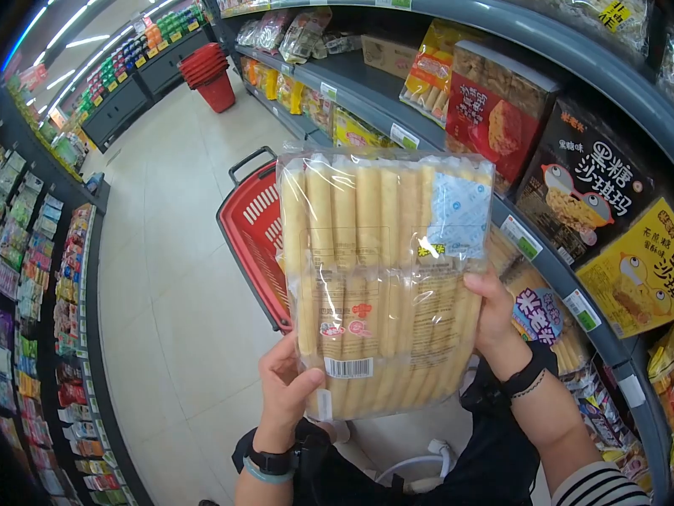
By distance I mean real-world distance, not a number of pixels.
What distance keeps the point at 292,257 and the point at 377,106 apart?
467mm

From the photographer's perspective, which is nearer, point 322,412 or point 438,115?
point 322,412

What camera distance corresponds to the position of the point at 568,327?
35.5cm

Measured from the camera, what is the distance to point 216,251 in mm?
965

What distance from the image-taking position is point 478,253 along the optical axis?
201mm

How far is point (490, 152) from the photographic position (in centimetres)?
31.7

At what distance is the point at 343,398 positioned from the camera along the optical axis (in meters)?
0.240

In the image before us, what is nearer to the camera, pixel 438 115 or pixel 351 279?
pixel 351 279

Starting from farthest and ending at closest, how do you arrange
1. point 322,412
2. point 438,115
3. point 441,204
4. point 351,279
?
point 438,115
point 322,412
point 351,279
point 441,204

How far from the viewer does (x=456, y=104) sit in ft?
1.050

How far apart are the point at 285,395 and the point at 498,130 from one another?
16.46 inches

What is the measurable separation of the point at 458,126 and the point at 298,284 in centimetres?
34.7

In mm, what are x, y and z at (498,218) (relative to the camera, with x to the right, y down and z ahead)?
(271, -59, 373)

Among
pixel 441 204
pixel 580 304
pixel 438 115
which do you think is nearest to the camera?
pixel 441 204

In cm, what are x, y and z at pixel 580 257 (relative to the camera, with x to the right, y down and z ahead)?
(34.3, 0.7, 24.6)

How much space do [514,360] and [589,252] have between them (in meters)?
0.191

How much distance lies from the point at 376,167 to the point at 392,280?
0.312 ft

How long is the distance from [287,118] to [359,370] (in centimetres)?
113.5

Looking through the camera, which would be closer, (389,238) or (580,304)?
(389,238)

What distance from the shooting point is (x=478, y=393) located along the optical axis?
233 mm

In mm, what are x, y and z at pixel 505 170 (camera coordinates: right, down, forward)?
(249, -125, 312)

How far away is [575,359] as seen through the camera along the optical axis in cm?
32.5

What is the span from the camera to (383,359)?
230mm
